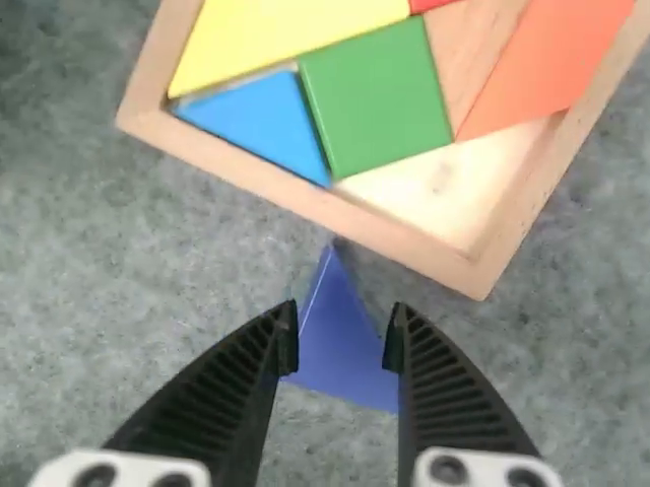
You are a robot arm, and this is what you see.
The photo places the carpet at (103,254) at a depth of fifteen centimetres.
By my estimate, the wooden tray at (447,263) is fifteen centimetres from the camera.
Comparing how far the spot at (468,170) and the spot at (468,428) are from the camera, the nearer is the spot at (468,428).
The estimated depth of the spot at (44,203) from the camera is fifteen centimetres.
